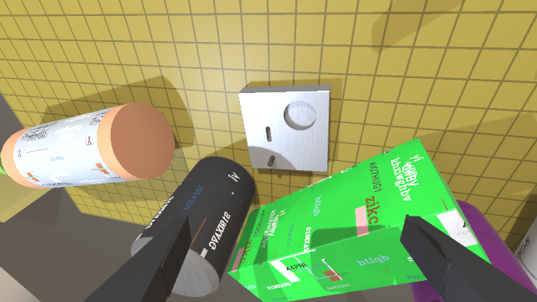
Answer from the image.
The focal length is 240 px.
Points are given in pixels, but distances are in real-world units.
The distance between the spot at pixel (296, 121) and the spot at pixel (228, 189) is 8.7 centimetres.
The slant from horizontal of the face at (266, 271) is 0 deg.
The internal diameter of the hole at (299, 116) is 2.6 centimetres.
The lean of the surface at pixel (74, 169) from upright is 88 deg.
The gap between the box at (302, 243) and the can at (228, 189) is 1.4 centimetres.
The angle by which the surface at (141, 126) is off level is 90 deg.
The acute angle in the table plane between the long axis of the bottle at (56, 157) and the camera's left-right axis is 16 deg.
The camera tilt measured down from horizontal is 53 deg.
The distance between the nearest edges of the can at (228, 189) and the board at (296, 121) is 1.5 centimetres.
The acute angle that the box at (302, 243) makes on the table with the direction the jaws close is 41 deg.
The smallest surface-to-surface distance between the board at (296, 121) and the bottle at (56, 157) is 8.2 centimetres.
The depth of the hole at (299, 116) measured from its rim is 0.6 centimetres.
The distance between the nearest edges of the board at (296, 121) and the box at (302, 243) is 1.4 centimetres.
